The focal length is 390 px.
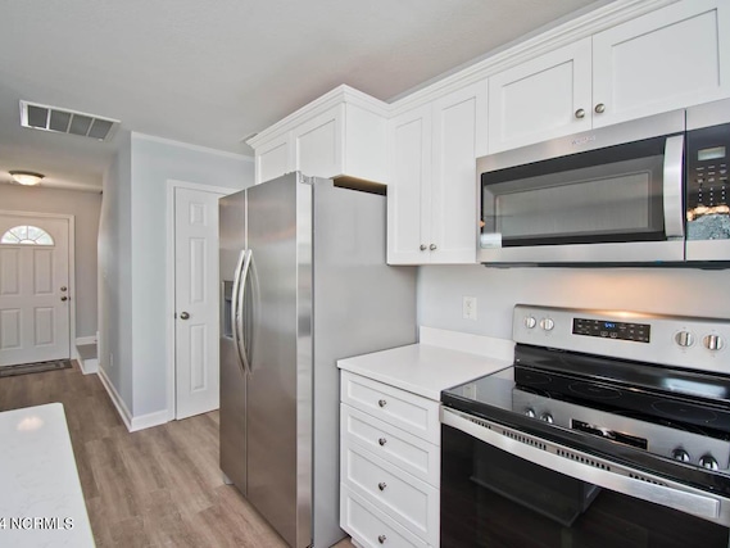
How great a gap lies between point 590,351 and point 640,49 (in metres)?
1.06

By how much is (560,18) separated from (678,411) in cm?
158

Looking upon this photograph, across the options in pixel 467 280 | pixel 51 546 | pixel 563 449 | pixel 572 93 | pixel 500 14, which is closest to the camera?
pixel 51 546

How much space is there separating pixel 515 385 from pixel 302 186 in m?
1.22

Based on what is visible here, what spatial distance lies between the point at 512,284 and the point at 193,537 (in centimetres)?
202

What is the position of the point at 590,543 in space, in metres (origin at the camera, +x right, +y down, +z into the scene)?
(0.60, 0.71, 1.02)

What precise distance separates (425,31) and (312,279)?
1.22m

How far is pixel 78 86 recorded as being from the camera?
231 cm

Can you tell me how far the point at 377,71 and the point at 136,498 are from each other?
2.78m

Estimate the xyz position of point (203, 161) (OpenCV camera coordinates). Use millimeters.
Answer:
(-1480, -1034, 3568)

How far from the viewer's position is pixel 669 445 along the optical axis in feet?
3.21

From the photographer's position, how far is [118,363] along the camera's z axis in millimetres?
3607

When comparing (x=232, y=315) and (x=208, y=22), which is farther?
(x=232, y=315)

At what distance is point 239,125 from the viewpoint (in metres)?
2.93

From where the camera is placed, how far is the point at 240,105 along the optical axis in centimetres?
256

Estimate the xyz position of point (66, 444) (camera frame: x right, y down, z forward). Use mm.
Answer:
(-876, 500, 1146)

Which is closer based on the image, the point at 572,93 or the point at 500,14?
the point at 572,93

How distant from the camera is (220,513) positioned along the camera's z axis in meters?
2.13

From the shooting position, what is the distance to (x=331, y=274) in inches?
72.4

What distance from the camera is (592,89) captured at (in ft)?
4.30

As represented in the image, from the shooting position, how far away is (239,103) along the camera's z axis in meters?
2.52

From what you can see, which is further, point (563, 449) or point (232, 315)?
point (232, 315)

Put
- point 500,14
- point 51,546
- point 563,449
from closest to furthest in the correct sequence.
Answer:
point 51,546 < point 563,449 < point 500,14
